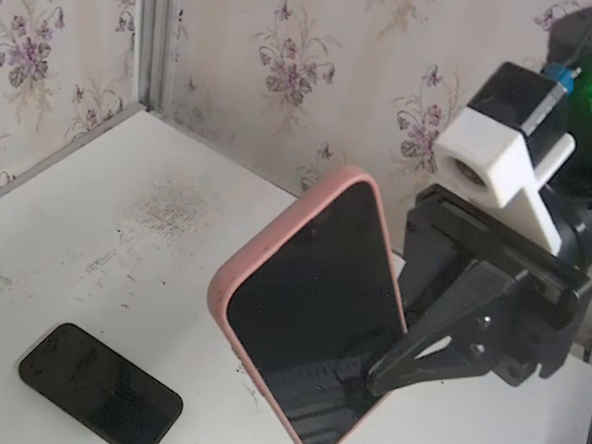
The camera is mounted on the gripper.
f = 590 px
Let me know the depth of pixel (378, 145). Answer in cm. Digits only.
85.0
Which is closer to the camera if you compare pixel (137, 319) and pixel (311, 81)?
pixel (137, 319)
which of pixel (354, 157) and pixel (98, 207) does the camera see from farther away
pixel (354, 157)
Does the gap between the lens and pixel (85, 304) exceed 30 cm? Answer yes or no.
yes
